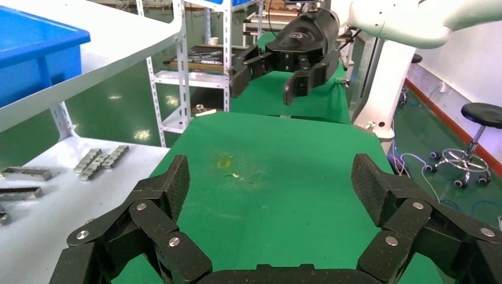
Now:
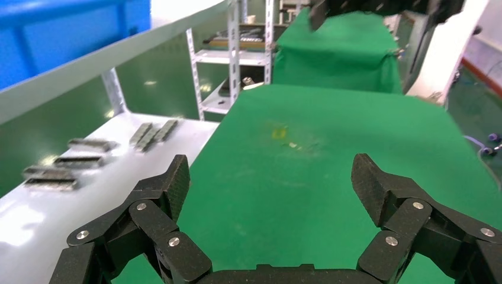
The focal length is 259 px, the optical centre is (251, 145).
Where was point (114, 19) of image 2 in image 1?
[35, 71]
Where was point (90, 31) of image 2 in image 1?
[4, 84]
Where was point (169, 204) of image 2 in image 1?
on the gripper
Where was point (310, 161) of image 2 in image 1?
[250, 191]
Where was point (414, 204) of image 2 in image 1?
on the gripper
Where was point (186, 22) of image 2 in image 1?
[123, 62]
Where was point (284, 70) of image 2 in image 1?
[240, 95]
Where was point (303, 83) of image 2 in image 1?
[260, 106]
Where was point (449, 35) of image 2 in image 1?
[391, 64]
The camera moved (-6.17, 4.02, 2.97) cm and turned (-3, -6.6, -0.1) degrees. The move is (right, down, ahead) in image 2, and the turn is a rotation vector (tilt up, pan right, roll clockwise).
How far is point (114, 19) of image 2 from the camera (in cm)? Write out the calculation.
Match in image 1: (35, 71)
Lens distortion: small
With the camera's turn undone = (35, 71) rotated by (3, 6.6, 0.1) degrees = (79, 63)
Shift in y = 63 - 19 = 44 px
Pixels from centre = 63 - 145 = -82 px
Depth = (focal length * move down - pixels from centre * move ahead) / shift = (259 * 4.02 - (-82) * 2.97) / 44 = (1041.18 - (-243.54)) / 44 = 1284.72 / 44 = 29.2 cm
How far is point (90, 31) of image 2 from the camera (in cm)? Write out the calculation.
Match in image 1: (4, 84)
Lens distortion: small
With the camera's turn undone = (4, 84) rotated by (3, 6.6, 0.1) degrees = (53, 76)
Shift in y = 76 - 31 = 45 px
Pixels from centre = 76 - 145 = -69 px
Depth = (focal length * move down - pixels from centre * move ahead) / shift = (259 * 4.02 - (-69) * 2.97) / 45 = (1041.18 - (-204.93)) / 45 = 1246.11 / 45 = 27.7 cm
